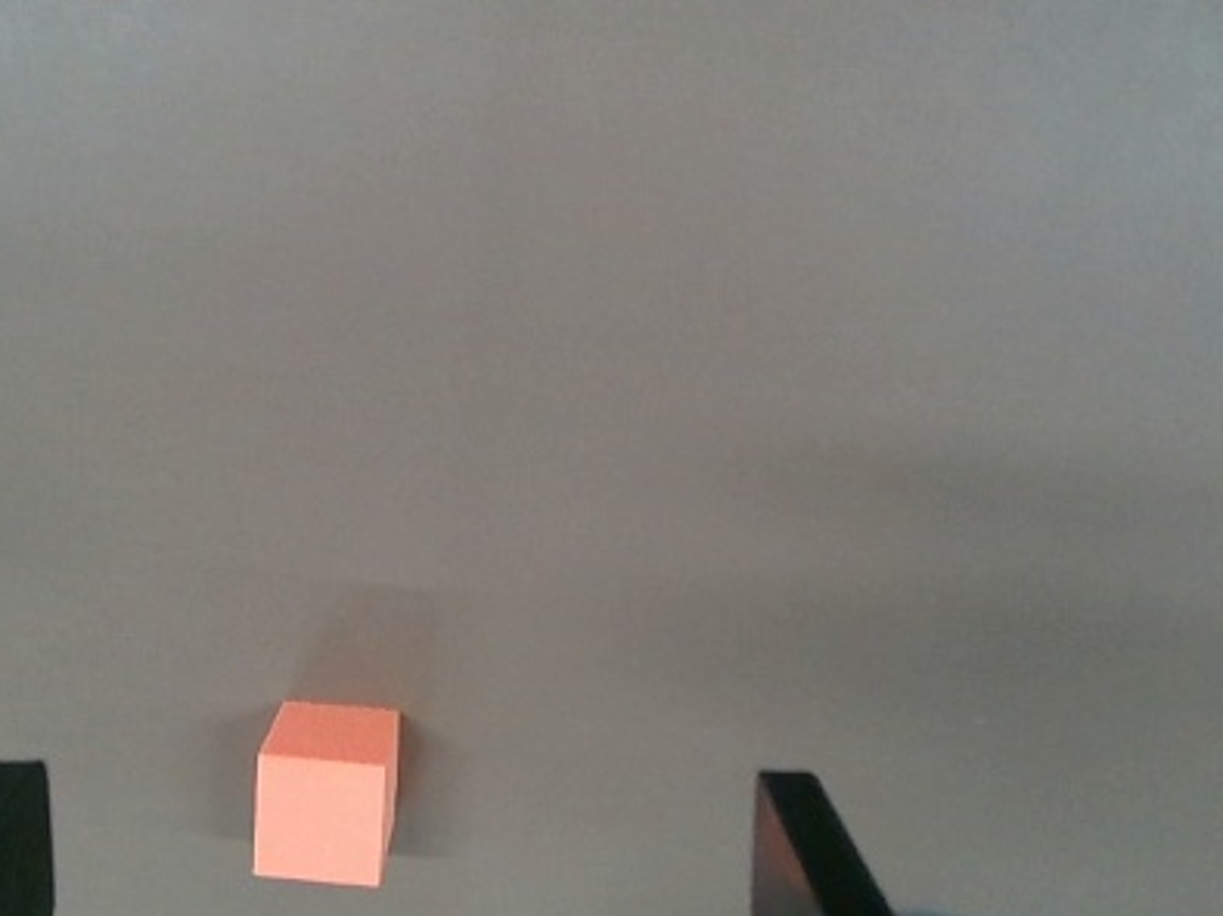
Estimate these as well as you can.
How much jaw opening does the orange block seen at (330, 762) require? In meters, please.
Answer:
0.065 m
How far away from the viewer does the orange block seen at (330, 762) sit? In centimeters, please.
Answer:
55.8 cm
